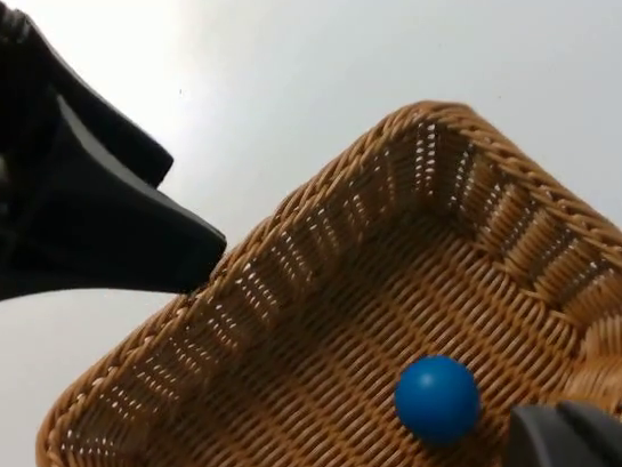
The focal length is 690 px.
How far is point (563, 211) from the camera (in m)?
0.36
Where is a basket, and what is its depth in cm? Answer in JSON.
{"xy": [303, 280], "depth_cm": 41.5}
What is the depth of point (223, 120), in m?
0.49
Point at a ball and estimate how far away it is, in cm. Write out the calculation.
Location: (438, 399)
Opposite edges: (415, 362), (460, 438)
Size in pixels = sqrt((460 - 415)**2 + (438 - 362)**2) = 88 px
True size ~ 4.4 cm
Depth = focal length * true size / size in pixels = 690 * 4.4 / 88 = 34.5 cm
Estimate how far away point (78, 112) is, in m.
0.25
